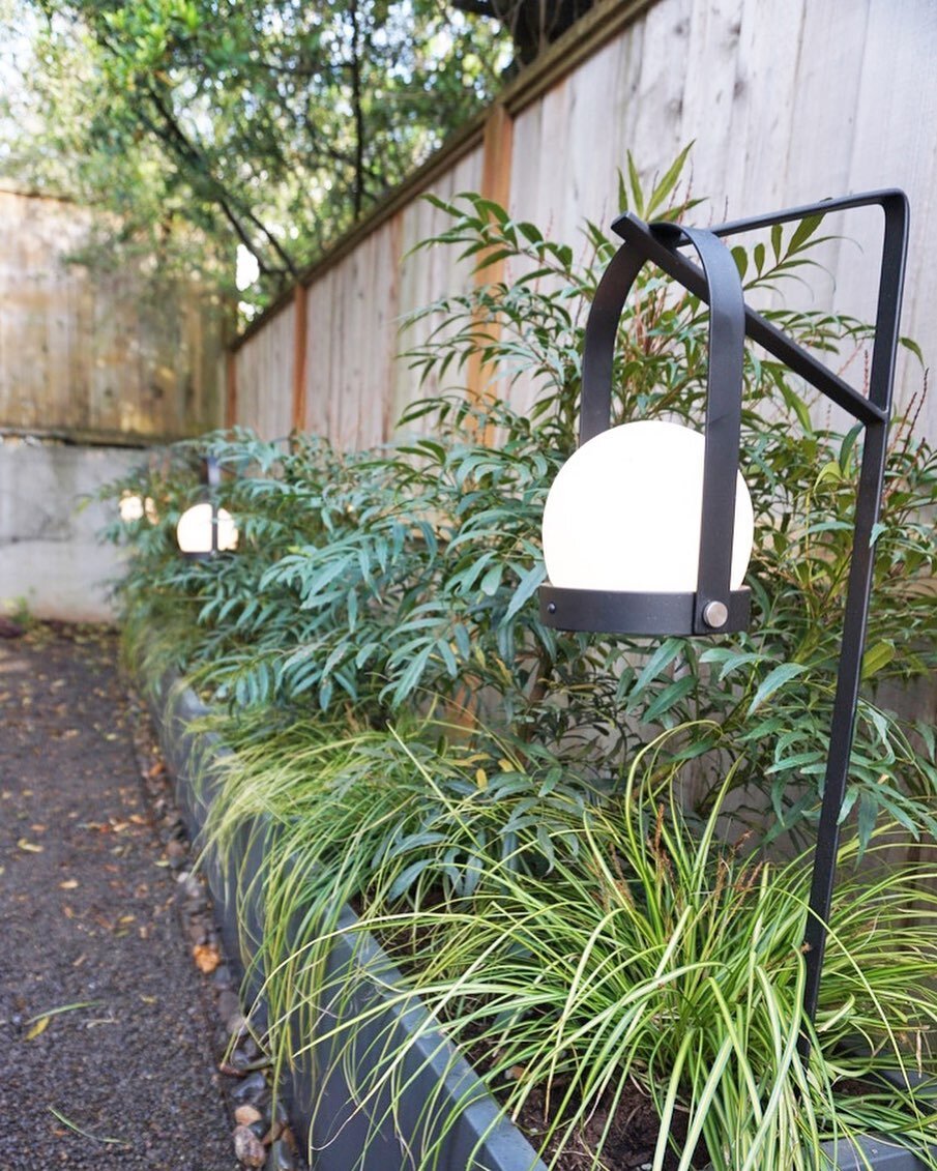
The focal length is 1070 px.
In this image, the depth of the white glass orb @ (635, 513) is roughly 746 millimetres.
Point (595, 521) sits 757 millimetres from the camera.
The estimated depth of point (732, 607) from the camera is 755 millimetres.
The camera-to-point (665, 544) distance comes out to 739 millimetres.
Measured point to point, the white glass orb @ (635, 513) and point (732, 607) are 96 millimetres apart.
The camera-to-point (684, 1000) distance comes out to 962 millimetres.
